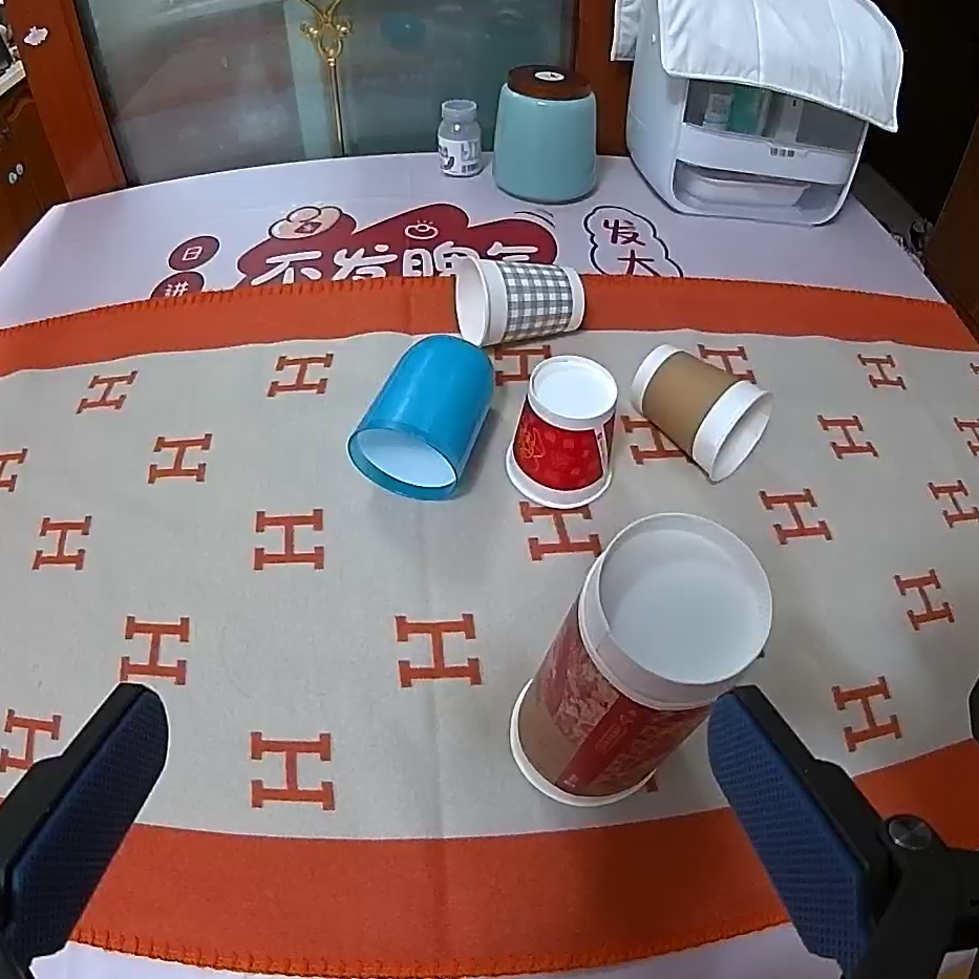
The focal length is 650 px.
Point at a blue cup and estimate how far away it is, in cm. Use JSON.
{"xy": [424, 418], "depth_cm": 39.4}
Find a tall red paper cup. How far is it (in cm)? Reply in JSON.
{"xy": [629, 675], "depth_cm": 19.4}
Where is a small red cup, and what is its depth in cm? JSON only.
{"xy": [566, 439], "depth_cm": 37.9}
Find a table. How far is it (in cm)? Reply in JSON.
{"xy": [225, 596], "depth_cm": 39.7}
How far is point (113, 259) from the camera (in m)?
0.637
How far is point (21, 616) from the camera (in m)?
0.389
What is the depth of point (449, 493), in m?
0.427
